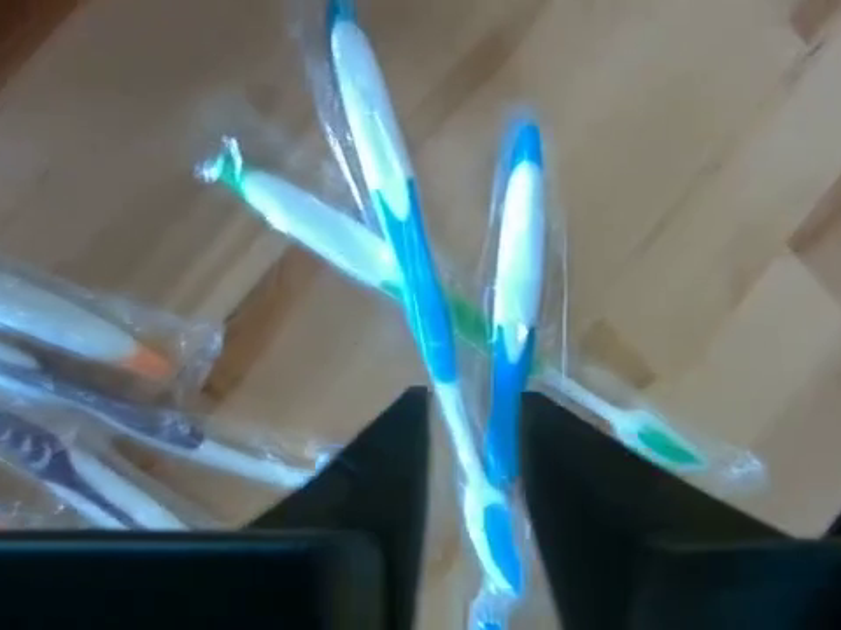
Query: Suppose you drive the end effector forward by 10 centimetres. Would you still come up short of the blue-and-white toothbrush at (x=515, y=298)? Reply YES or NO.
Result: NO
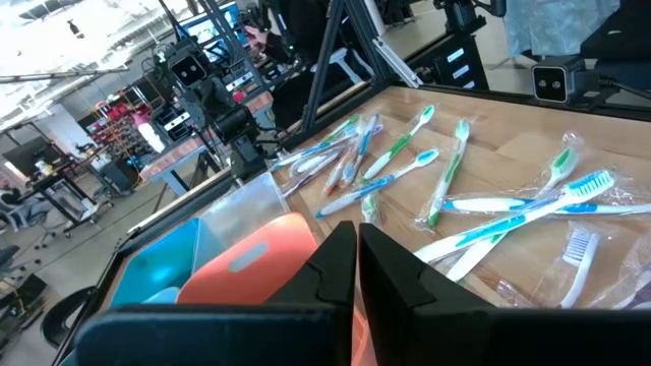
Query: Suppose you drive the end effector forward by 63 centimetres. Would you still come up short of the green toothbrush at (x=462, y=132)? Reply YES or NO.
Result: NO
